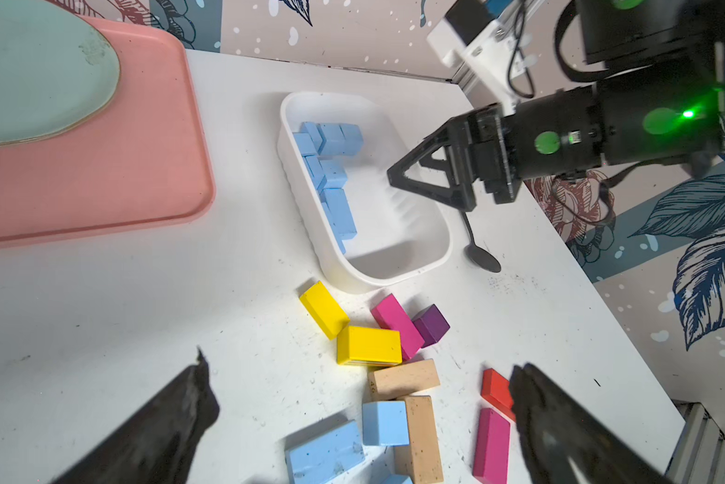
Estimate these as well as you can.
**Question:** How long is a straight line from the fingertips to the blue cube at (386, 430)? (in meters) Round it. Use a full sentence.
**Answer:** The distance from the fingertips to the blue cube at (386, 430) is 0.21 meters.

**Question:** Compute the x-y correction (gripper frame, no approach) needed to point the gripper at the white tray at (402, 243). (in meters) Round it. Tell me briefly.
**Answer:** Move the gripper 0.06 meters right and 0.15 meters down.

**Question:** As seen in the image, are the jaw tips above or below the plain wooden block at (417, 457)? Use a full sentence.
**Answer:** In the image, the jaw tips are above the plain wooden block at (417, 457).

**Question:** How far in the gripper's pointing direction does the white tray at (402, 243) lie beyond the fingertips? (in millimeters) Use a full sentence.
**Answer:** The fingertips would draw even with the white tray at (402, 243) after a forward move of 288 millimeters.

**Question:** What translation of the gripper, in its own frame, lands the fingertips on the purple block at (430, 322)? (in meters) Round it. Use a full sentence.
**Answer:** Move the gripper 0.08 meters right, 0.18 meters down and 0.19 meters forward.

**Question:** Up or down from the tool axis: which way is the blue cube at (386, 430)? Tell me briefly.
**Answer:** It's down.

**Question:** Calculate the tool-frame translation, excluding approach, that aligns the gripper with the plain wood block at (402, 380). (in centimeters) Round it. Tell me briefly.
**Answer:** Move 4 centimeters right and 20 centimeters down.

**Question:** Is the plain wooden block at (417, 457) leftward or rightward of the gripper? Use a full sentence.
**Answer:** From the hand's current position, the plain wooden block at (417, 457) is to the right.

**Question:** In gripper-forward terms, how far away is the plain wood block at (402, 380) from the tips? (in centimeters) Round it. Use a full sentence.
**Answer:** The approach depth from the fingertips to the plain wood block at (402, 380) is about 14 centimeters.

